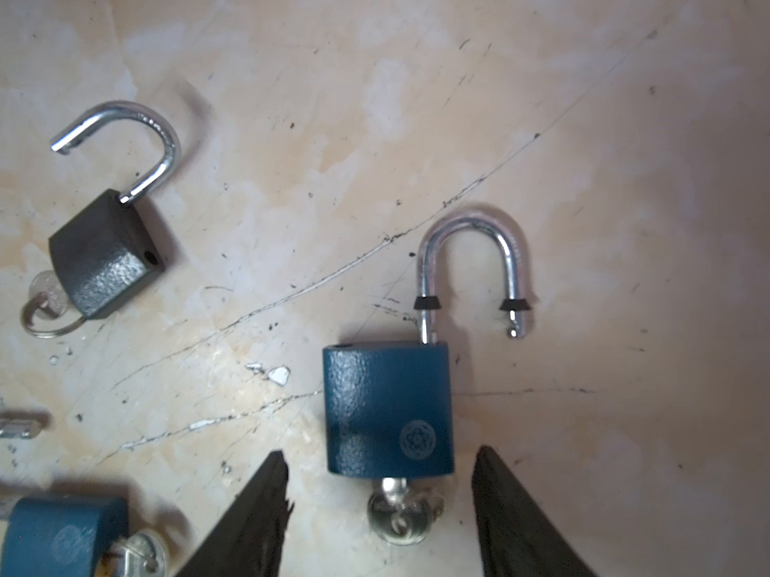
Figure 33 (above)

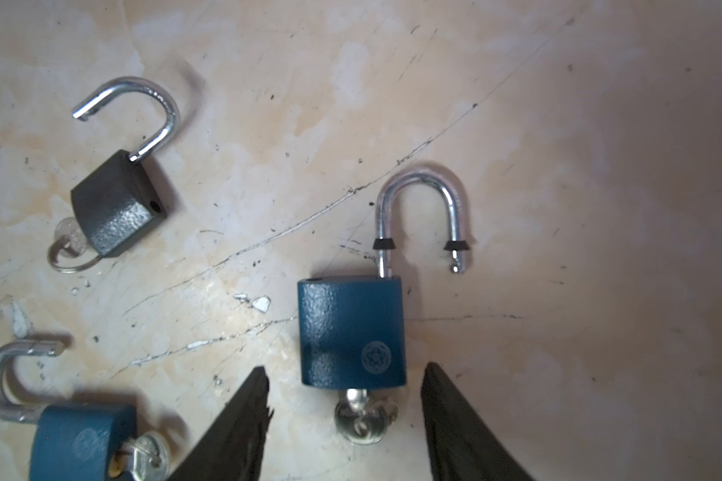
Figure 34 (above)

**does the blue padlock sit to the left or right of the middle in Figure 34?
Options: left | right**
left

